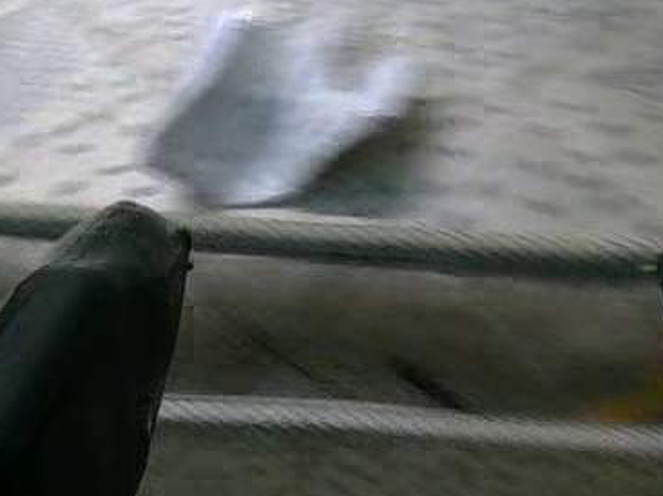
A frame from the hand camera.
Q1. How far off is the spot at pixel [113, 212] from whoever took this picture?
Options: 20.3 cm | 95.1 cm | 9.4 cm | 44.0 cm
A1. 9.4 cm

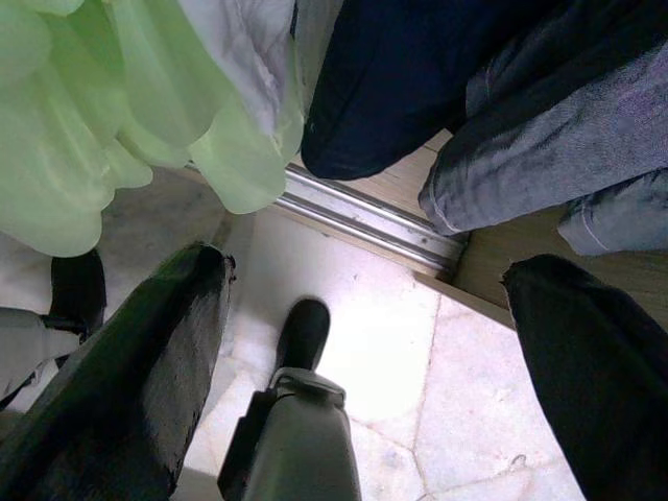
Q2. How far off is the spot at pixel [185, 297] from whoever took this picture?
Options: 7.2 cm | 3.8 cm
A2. 7.2 cm

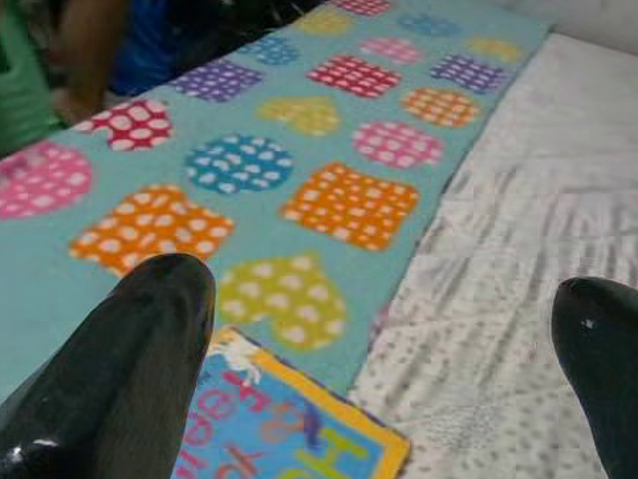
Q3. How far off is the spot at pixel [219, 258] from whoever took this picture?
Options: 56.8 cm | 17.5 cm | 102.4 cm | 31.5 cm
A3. 56.8 cm

